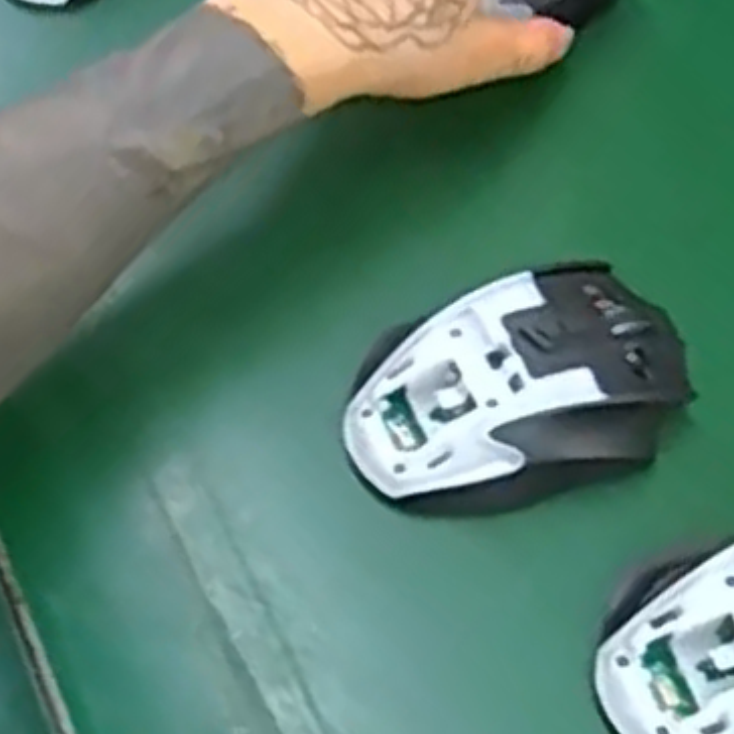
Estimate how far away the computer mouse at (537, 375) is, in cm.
44.0
